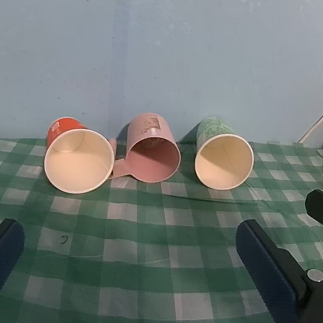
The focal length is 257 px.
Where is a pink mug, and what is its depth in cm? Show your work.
Pixel: (153, 150)
Opposite edges: (125, 143), (180, 153)
Size in pixels = √((180 − 125)² + (153 − 143)²) = 56 px
Actual size ≈ 7.6 cm
Depth = focal length × actual size ÷ size in pixels = 257 × 7.6 ÷ 56 = 34.9 cm
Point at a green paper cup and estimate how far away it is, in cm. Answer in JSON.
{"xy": [222, 158], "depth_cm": 39.7}
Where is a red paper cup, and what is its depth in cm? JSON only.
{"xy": [77, 156], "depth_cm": 35.2}
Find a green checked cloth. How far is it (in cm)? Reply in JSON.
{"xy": [131, 281], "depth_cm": 22.1}
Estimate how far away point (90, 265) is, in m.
0.231
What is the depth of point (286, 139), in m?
0.493
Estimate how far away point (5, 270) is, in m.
0.081
